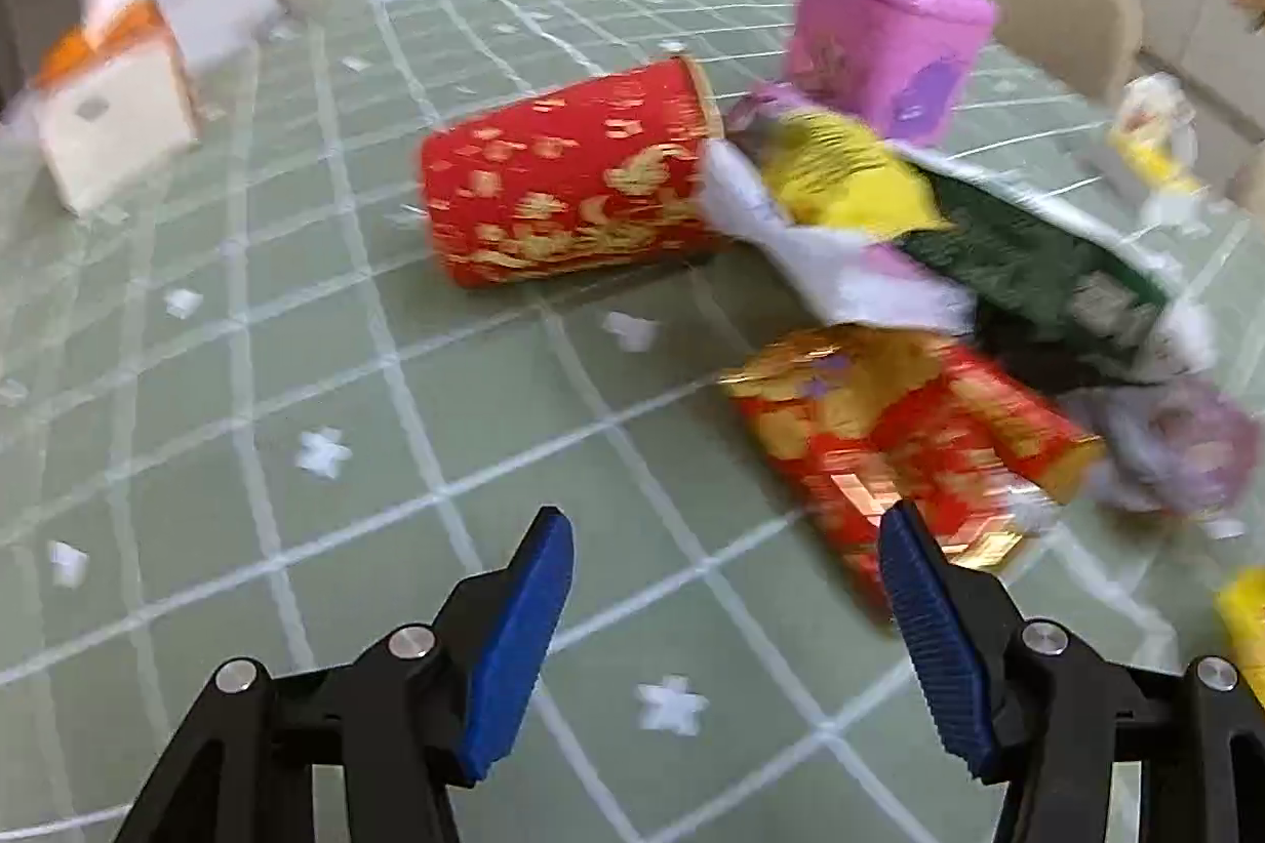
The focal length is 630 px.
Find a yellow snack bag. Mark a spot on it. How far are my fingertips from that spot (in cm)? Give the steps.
Where the fingertips would meet: at (722, 529), depth ≈ 13.1 cm
Yellow snack bag: at (828, 167), depth ≈ 17.9 cm
Forward = object depth - fingertip depth = 17.9 - 13.1 = 4.8 cm
Right of the fingertips ≈ 3.1 cm
Down from the fingertips ≈ -9.3 cm
Distance = sqrt(forward^2 + right^2 + down^2) = sqrt(4.8^2 + 3.1^2 + (-9.3)^2) = 10.9 cm
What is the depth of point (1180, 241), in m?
0.321
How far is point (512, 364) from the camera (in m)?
0.177
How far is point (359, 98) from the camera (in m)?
0.272
